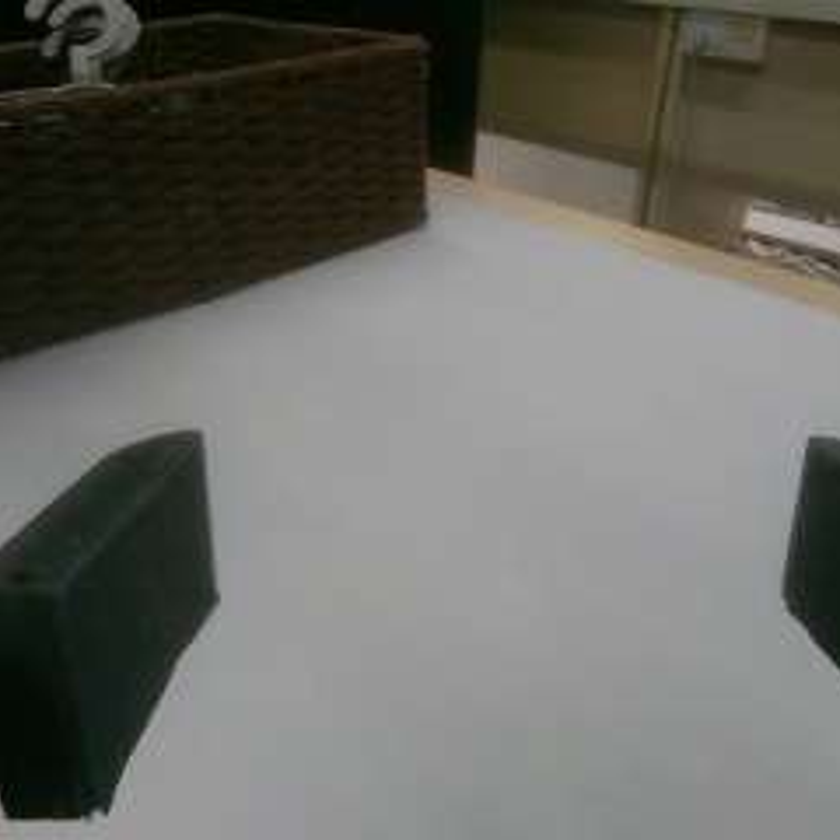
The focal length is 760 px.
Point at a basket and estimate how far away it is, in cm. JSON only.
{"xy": [92, 204], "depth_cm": 38.1}
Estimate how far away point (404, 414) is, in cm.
34.9
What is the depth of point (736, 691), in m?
0.228
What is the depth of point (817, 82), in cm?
147.5
